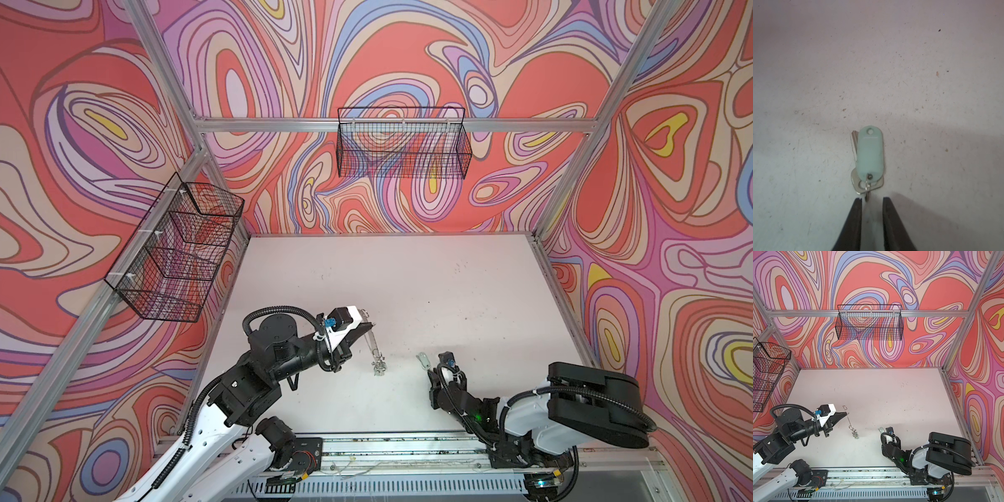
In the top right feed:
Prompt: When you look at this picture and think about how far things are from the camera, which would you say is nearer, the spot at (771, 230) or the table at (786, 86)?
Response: The spot at (771, 230).

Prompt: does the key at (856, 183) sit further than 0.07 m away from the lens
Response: Yes.

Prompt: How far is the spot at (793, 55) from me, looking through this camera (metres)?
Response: Approximately 0.213 m.

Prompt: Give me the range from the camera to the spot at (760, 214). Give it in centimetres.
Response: Approximately 10.3 cm.

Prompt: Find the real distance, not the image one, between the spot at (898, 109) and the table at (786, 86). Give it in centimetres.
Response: Approximately 14.6 cm.

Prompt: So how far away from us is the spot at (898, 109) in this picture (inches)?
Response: Approximately 5.7 in.

